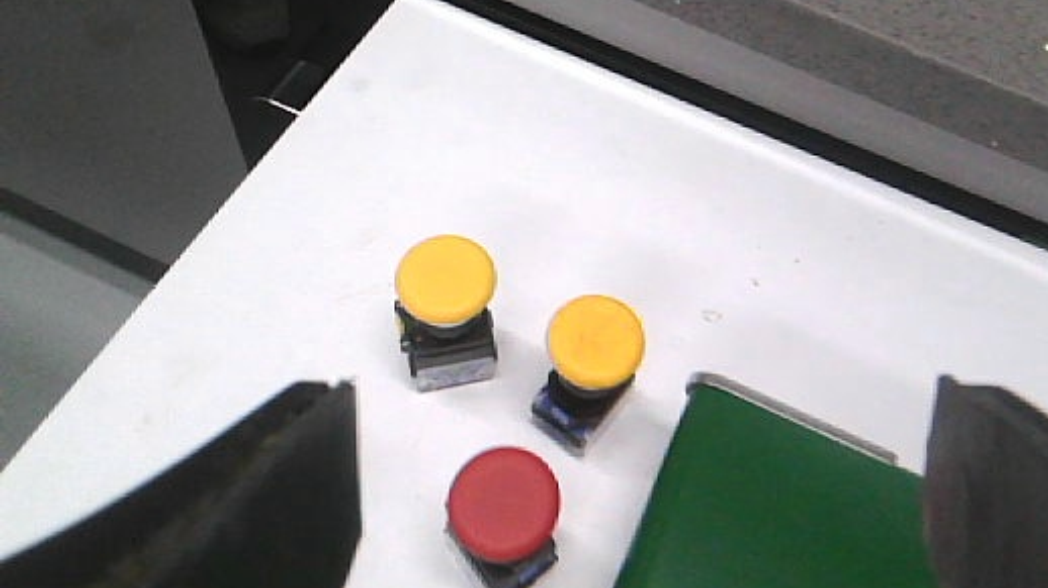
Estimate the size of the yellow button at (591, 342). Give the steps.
Actual size ≈ 3.6 cm
Edge pixels: (549, 342), (644, 342)
Apparent size = 644 - 549 = 95 px
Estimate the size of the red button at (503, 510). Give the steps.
Actual size ≈ 3.8 cm
Edge pixels: (503, 447), (503, 562)
Apparent size = 562 - 447 = 115 px
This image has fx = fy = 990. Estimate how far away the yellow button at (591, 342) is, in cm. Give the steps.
Depth = focal length × actual size / apparent size = 990 × 3.6 / 95 = 37.5 cm
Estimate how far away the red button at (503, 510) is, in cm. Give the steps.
Depth = focal length × actual size / apparent size = 990 × 3.8 / 115 = 32.7 cm
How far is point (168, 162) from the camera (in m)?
0.895
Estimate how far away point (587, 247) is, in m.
0.483
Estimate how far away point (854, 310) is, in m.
0.485
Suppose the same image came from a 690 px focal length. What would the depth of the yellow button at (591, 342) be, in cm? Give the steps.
Depth = focal length × actual size / apparent size = 690 × 3.6 / 95 = 26.1 cm
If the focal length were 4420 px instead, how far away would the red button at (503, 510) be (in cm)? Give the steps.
Depth = focal length × actual size / apparent size = 4420 × 3.8 / 115 = 146.1 cm
